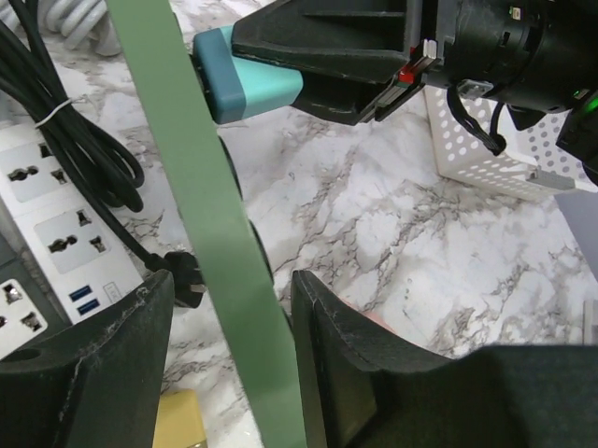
A vertical partition drawn in the image halfway between the green strip seen at (260, 340) and the white power strip seen at (78, 251) splits the picture in two. Which part holds the white power strip seen at (78, 251): right or left?
Left.

If you edit the photo so the white power strip seen at (78, 251) and the green strip seen at (260, 340) trade places, would the green strip seen at (260, 340) then be on the right or left of the white power strip seen at (78, 251)?
Left.

